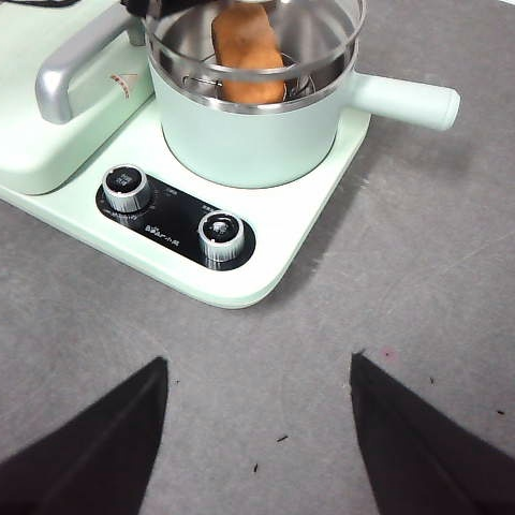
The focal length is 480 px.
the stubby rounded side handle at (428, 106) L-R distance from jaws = Right 126 mm.
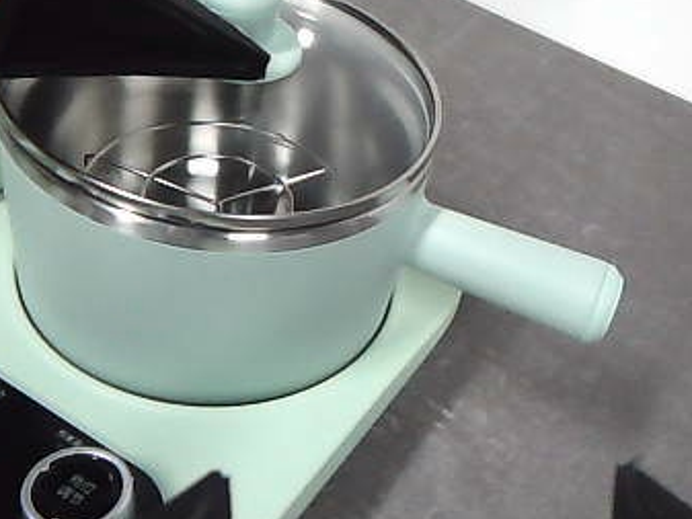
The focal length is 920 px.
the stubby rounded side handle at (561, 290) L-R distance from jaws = Right 51 mm.
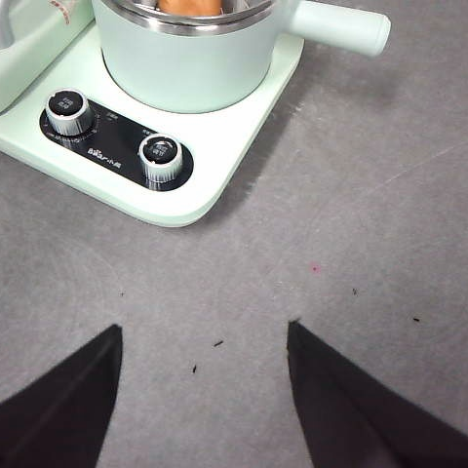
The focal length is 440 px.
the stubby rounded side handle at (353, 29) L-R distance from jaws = Right 115 mm.
